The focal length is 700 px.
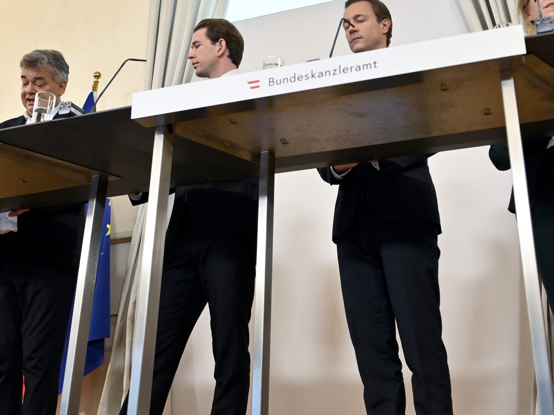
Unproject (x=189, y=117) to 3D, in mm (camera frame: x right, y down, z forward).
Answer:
(-177, -182, 1422)

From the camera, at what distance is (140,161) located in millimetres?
1730

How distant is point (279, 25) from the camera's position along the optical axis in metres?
3.11

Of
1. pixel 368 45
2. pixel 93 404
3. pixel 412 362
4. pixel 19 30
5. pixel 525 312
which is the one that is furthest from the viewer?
pixel 19 30

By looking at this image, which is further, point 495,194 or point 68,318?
point 495,194

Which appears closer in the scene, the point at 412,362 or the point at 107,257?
the point at 412,362

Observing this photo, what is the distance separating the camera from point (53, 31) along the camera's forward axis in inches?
148

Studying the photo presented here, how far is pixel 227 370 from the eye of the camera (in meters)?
1.69

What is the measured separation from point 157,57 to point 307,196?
104 centimetres

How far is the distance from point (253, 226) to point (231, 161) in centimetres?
20

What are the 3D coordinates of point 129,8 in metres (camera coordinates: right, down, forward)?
(-0.75, -1.02, 3.59)

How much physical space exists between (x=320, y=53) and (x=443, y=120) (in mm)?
1612

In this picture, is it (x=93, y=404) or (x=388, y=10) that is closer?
(x=388, y=10)

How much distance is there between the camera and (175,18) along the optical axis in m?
3.33

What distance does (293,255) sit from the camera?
274cm

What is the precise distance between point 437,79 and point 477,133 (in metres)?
0.30

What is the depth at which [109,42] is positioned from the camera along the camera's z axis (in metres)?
3.55

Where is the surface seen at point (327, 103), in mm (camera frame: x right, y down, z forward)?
(97, -200, 1360)

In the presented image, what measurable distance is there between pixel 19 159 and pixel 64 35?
88.2 inches

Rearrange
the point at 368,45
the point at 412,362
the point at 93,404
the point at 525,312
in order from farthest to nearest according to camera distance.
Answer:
the point at 93,404 > the point at 525,312 > the point at 368,45 > the point at 412,362

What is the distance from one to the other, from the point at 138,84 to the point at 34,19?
97 cm

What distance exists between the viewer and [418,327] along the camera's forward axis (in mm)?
1537

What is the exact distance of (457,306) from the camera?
245 centimetres
